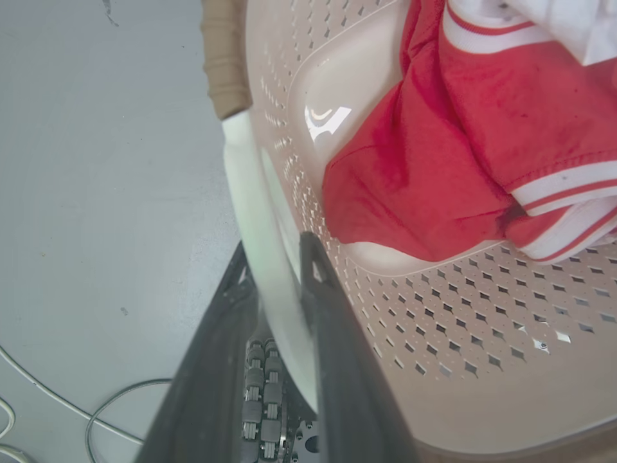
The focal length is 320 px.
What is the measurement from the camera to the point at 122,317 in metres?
0.471

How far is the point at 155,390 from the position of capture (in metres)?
0.513

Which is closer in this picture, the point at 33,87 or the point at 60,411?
the point at 33,87

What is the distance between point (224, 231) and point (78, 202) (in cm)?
20.5

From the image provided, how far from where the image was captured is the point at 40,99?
366 mm

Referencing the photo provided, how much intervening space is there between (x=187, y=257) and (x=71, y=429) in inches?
16.48

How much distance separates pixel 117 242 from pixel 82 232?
0.051 m

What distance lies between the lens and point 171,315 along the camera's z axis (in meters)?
0.475

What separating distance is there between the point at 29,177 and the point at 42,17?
202mm

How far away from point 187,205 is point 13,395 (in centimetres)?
48.5

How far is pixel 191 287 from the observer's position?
464mm

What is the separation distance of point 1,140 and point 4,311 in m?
0.269

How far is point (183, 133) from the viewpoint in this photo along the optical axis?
15.61 inches

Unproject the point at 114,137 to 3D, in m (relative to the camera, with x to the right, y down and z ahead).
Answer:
(-0.252, -0.123, 0.390)

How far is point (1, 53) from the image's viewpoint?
0.344m

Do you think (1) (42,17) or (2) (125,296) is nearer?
(1) (42,17)

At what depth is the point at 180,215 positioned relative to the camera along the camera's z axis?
43.0 cm

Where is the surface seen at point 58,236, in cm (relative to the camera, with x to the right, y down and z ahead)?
(-35.8, 0.8, 42.4)

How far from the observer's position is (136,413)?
1.730ft

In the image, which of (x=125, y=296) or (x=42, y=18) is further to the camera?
(x=125, y=296)

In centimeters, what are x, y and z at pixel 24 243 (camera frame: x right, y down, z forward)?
(-41.2, 1.8, 42.3)
